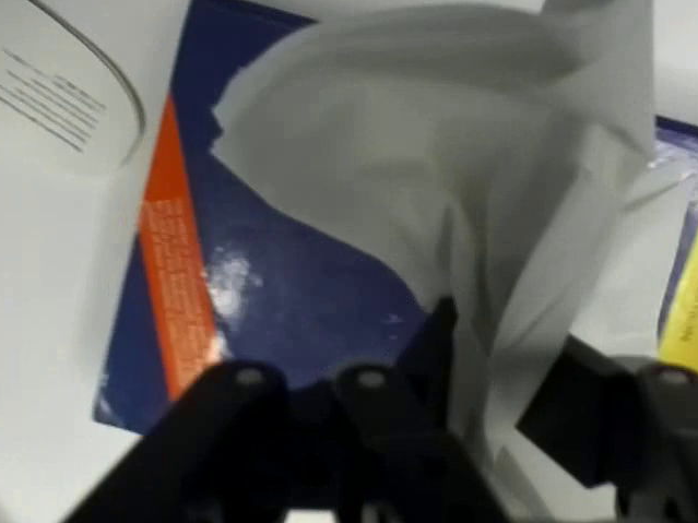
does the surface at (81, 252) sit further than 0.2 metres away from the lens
Yep.
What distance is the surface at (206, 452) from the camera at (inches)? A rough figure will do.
4 inches.
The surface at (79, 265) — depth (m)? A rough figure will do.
0.37 metres.
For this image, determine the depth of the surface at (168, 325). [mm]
328 millimetres.
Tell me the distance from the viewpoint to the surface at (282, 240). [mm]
318 millimetres.
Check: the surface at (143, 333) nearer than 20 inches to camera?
Yep.
